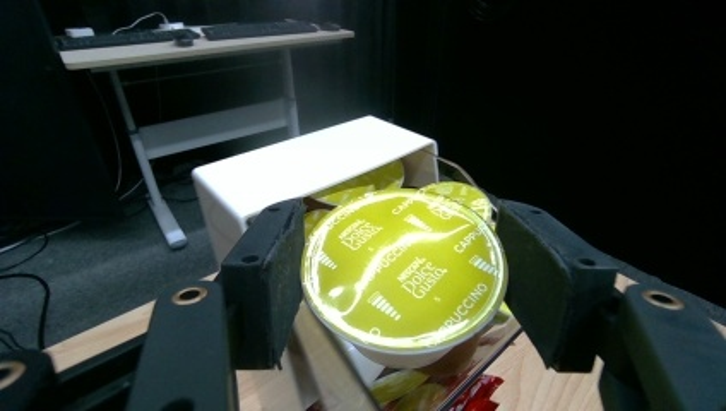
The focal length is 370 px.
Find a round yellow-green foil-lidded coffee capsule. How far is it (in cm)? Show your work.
Pixel: (404, 262)
Edge pixels: (325, 324), (482, 219)
Span in the image = √((482 − 325)² + (324 − 219)²) = 189 px
Actual span ≈ 4.6 cm
Depth = focal length × actual span / span in the image = 370 × 4.6 / 189 = 9.0 cm
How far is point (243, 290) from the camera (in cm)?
7.0
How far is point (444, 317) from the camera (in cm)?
7.9
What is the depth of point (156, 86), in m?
1.595
